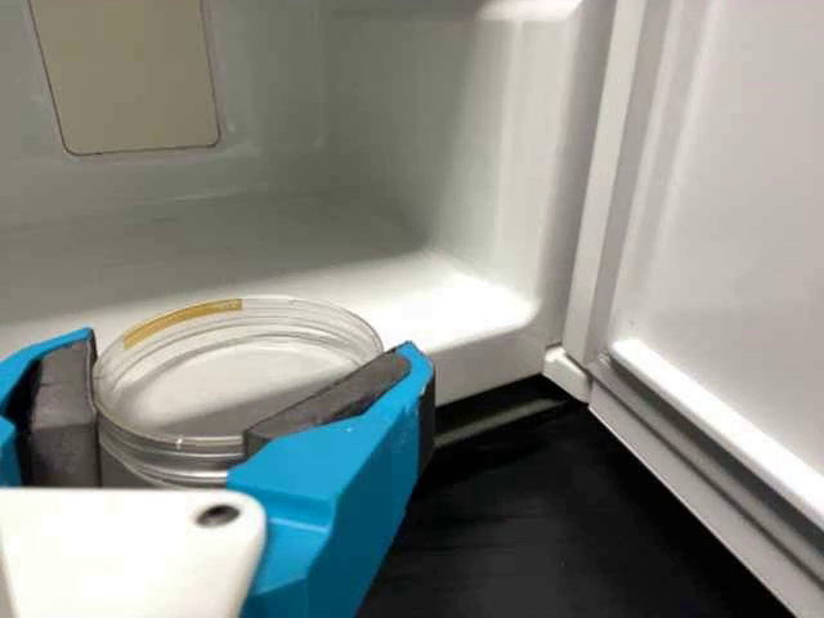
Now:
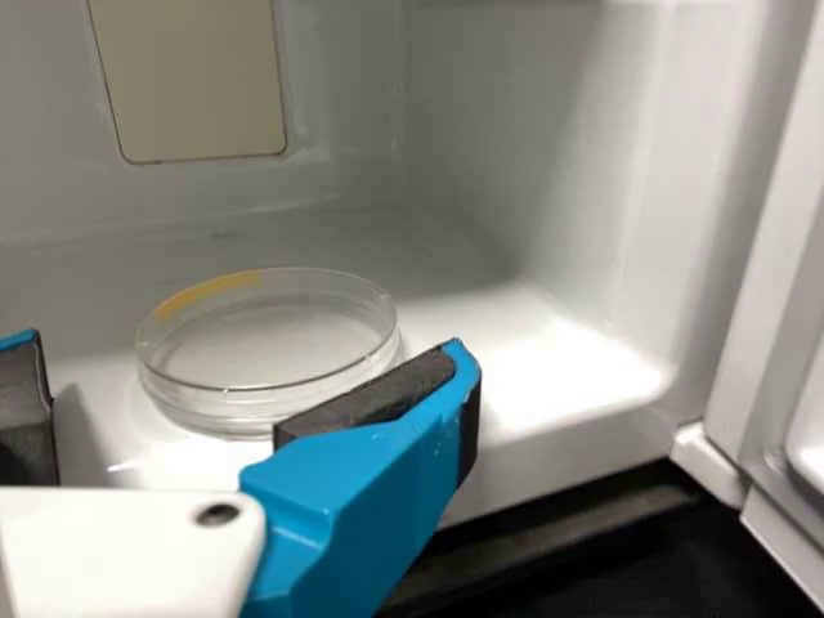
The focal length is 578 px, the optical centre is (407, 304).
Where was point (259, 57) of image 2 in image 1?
[191, 59]
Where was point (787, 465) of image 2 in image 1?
[610, 358]
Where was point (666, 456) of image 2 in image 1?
[539, 373]
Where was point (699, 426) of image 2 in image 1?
[561, 347]
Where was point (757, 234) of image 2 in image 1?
[585, 194]
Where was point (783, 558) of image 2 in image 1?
[616, 430]
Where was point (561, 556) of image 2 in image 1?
[462, 451]
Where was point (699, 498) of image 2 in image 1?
[565, 402]
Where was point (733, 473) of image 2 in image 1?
[583, 376]
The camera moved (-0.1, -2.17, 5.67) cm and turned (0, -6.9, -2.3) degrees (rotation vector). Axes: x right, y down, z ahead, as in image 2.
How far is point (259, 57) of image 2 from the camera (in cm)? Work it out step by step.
Same point in image 1: (191, 59)
Lens distortion: small
Corrected for the turn = (191, 59) rotated by (0, 6.9, 2.3) degrees = (277, 61)
Disparity in x = 277 - 259 = 18 px
Pixels from centre = 277 - 407 = -130 px
Depth = (focal length · move right - pixels from centre · move ahead) / disparity = (578 · (-0.1) - (-130) · 5.67) / 18 = (-57.8 - (-737.1)) / 18 = 679.3 / 18 = 37.7 cm
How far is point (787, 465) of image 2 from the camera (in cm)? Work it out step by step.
Same point in image 1: (610, 358)
Lens distortion: small
Corrected for the turn = (610, 358) rotated by (0, 6.9, 2.3) degrees = (690, 371)
Disparity in x = 690 - 787 = -97 px
Pixels from centre = 690 - 407 = 283 px
Depth = (focal length · move right - pixels from centre · move ahead) / disparity = (578 · (-0.1) - 283 · 5.67) / (-97) = (-57.8 - 1604.61) / (-97) = -1662.41 / (-97) = 17.1 cm
